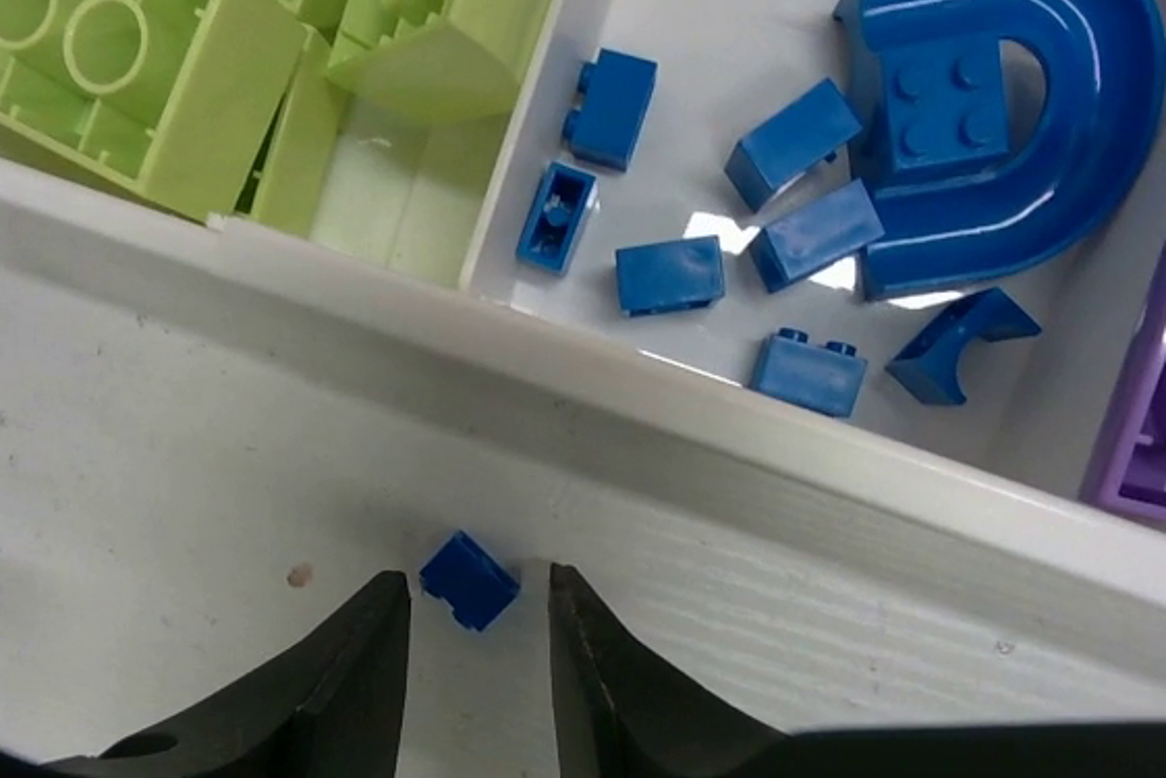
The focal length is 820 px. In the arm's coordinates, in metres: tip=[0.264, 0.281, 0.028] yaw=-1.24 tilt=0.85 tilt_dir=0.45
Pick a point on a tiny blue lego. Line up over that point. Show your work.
Tiny blue lego: at (463, 577)
Going straight down, the gripper lands at: (477, 587)
Gap right in the image ≈ -0.003 m
Gap up in the image ≈ 0.002 m
Image right, in the arm's axes = (cos(yaw), sin(yaw)) = (cos(-1.24), sin(-1.24)) = (0.325, -0.946)
Image up, in the arm's axes = (-sin(yaw), cos(yaw)) = (0.946, 0.325)
Move = gap right * image right + gap up * image up = -0.003 * (0.325, -0.946) + 0.002 * (0.946, 0.325) = (0.001, 0.003) m
Goal = tip + move = (0.264, 0.281) + (0.001, 0.003) = (0.265, 0.284) m
Length of the move = sqrt(0.001^2 + 0.003^2) = 0.003 m
Lined up before the move (within 0.02 m)? 0.003 < 0.02, so yes
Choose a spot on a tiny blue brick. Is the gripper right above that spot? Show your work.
Tiny blue brick: at (830, 227)
Going straight down, the gripper lands at: (477, 587)
Gap right in the image ≈ 0.057 m
Gap up in the image ≈ 0.058 m
Image right, in the arm's axes = (cos(yaw), sin(yaw)) = (cos(-1.24), sin(-1.24)) = (0.325, -0.946)
Image up, in the arm's axes = (-sin(yaw), cos(yaw)) = (0.946, 0.325)
Move = gap right * image right + gap up * image up = 0.057 * (0.325, -0.946) + 0.058 * (0.946, 0.325) = (0.073, -0.035) m
Goal = tip + move = (0.264, 0.281) + (0.073, -0.035) = (0.337, 0.246) m
Length of the move = sqrt(0.073^2 + (-0.035)^2) = 0.081 m
Lined up (within 0.02 m)? 0.081 >= 0.02, so no
